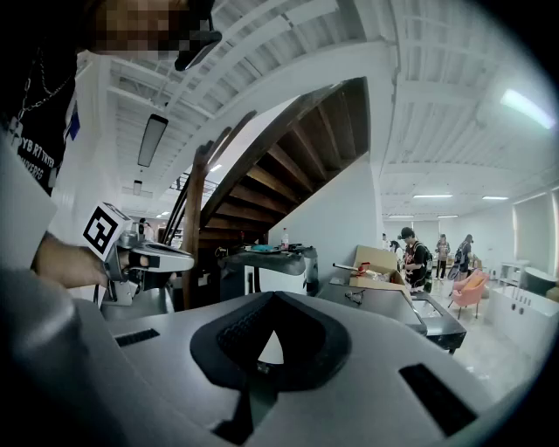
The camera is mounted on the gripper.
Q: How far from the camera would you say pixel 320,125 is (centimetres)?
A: It's about 102.7 cm away.
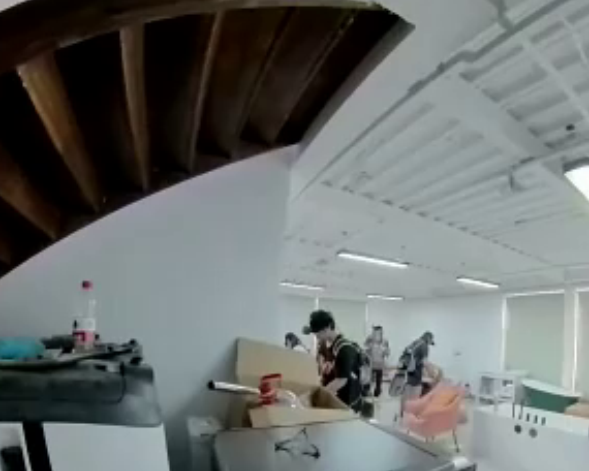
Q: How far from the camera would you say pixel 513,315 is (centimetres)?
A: It's about 530.1 cm away.
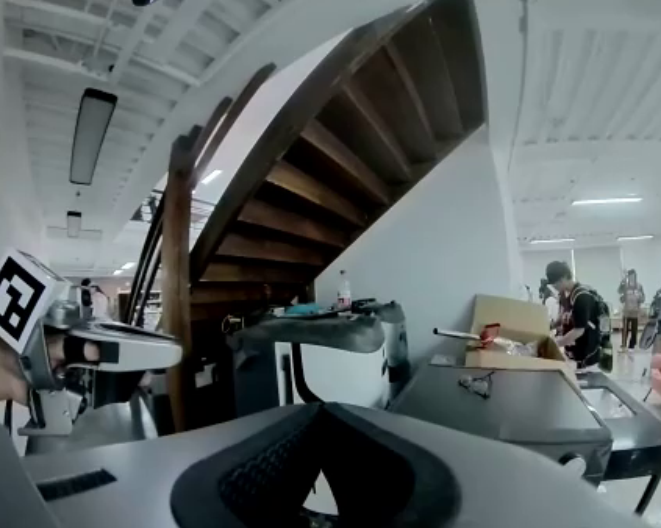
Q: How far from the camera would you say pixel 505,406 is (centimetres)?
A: It's about 52.7 cm away.
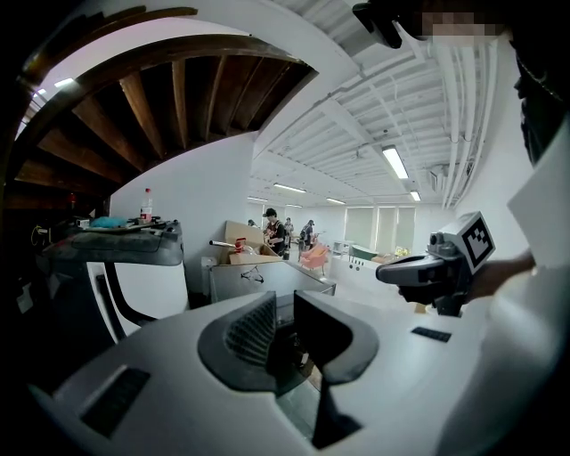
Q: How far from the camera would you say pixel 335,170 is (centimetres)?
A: It's about 324.0 cm away.
